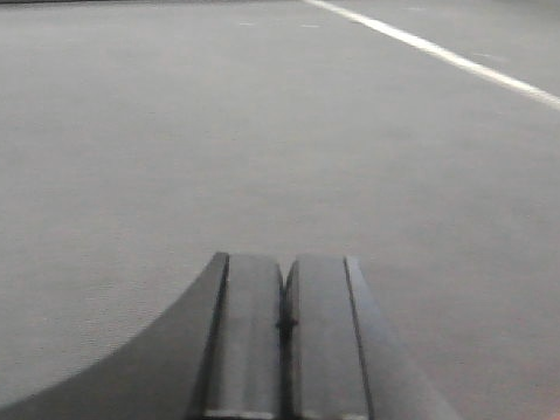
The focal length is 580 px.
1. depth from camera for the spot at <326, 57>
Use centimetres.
The spot at <326, 57> is at a depth of 76.2 centimetres.
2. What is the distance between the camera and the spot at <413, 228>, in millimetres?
Along the camera's viewing axis, the spot at <413, 228> is 409 millimetres out.
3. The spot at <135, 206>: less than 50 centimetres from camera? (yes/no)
yes
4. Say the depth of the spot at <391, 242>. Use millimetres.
The z-distance from the camera to the spot at <391, 242> is 392 millimetres.
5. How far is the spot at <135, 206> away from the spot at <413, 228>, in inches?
In the real scene, the spot at <135, 206> and the spot at <413, 228> are separated by 7.7 inches, point to point.
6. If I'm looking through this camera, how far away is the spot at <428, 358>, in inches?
The distance from the camera to the spot at <428, 358> is 11.8 inches.
